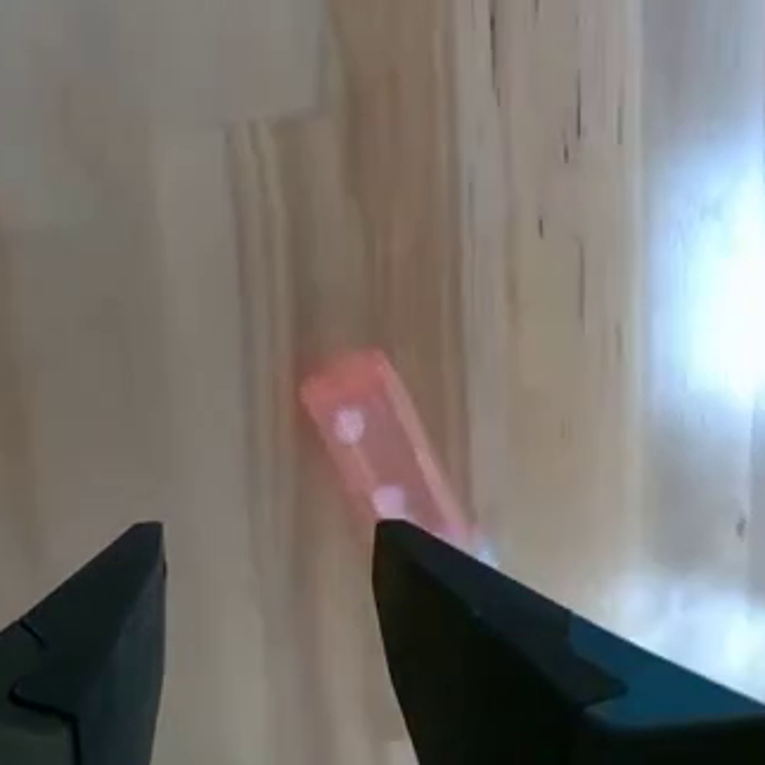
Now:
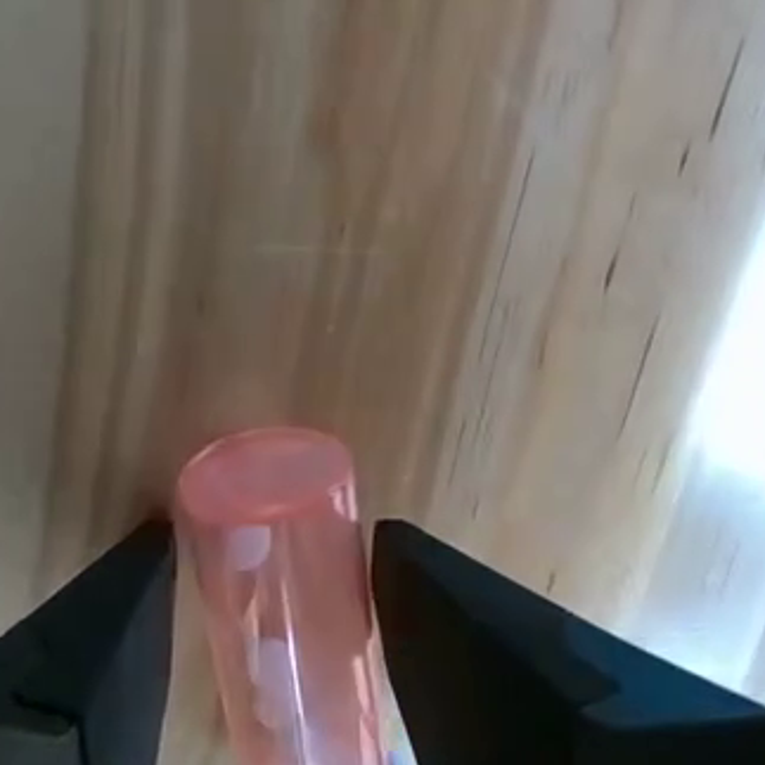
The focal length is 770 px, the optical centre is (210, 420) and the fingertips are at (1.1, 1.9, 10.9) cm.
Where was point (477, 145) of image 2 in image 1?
[436, 181]
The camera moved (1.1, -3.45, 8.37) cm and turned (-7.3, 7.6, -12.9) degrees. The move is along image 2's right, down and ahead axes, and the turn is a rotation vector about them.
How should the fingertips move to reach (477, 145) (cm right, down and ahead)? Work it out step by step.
Same point in image 1: (436, 181)
Lens distortion: small
Corrected for the turn = (436, 181) rotated by (7.3, -7.6, 12.9) degrees = (395, 127)
Parallax in x = 395 - 477 = -82 px
Pixels from centre = 395 - 210 = 185 px
Depth = (focal length * move right - pixels from centre * move ahead) / parallax = (770 * 1.1 - 185 * 8.37) / (-82) = (847 - 1548.45) / (-82) = -701.45 / (-82) = 8.6 cm
Right of the camera = (x - centre x) * depth / focal length = (477 - 210) * 8.6 / 770 = 3.0 cm
Down from the camera = (y - centre y) * depth / focal length = (145 - 420) * 8.6 / 770 = -3.1 cm
From the fingertips = (right, down, depth) - fingertips = (3.0, -3.1, 8.6) - (1.1, 1.9, 10.9) = (1.9, -5.0, -2.3) cm
Between the fingers? no
